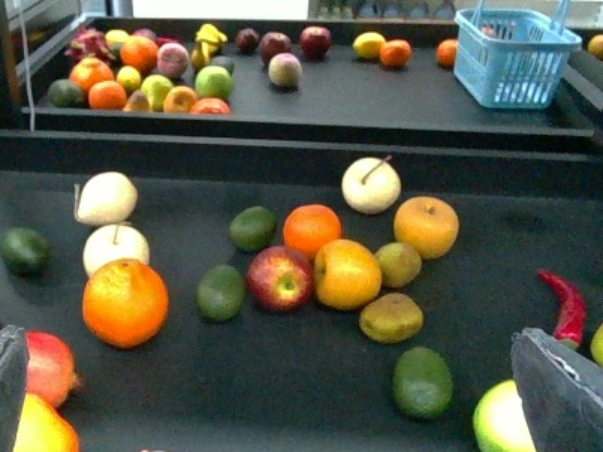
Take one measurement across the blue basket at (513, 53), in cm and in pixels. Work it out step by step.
True size ≈ 30.2 cm
Edges: (460, 44), (579, 44)
Size in pixels = 579 - 460 = 119 px
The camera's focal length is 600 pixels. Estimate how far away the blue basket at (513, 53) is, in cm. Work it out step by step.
Distance = focal length * true size / size in pixels = 600 * 30.2 / 119 = 152.3 cm
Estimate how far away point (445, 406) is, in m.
0.618
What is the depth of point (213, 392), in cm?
65.7
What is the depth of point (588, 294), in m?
0.823
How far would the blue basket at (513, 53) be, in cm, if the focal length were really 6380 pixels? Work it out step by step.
Distance = focal length * true size / size in pixels = 6380 * 30.2 / 119 = 1619.1 cm
